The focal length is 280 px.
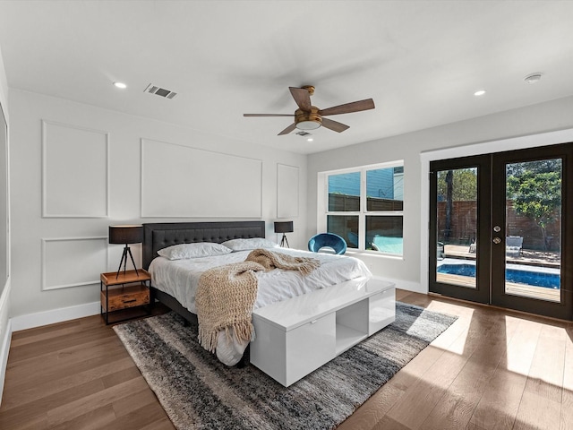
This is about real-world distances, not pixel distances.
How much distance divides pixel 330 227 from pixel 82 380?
189 inches

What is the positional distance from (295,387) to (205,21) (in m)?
2.67

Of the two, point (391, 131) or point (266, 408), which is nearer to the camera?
point (266, 408)

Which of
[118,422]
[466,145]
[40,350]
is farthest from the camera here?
[466,145]

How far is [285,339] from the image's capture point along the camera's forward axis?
6.28 ft

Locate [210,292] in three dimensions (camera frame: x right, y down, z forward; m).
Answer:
(-0.63, 0.64, 2.30)

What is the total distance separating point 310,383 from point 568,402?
1.73m

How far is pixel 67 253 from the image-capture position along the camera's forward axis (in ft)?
10.7

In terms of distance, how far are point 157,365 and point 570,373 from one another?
3320 mm

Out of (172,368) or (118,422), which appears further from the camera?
(172,368)

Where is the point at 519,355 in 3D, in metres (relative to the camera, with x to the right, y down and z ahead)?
(2.09, 1.25, 2.48)

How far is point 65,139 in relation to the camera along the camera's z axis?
3.24 meters

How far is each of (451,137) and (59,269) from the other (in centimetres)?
542

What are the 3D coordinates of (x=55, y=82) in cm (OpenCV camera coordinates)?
(-236, -134, 282)

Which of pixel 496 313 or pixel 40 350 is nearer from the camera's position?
pixel 40 350

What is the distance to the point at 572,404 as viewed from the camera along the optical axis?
6.05 ft

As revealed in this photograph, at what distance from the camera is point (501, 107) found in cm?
347

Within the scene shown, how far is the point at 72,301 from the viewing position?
330 centimetres

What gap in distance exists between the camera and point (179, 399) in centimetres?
186

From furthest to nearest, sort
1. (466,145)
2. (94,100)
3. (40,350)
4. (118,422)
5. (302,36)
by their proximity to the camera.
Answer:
1. (466,145)
2. (94,100)
3. (40,350)
4. (302,36)
5. (118,422)

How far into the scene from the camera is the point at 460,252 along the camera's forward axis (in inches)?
159

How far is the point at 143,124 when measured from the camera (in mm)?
3832

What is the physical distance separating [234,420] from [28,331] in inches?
107
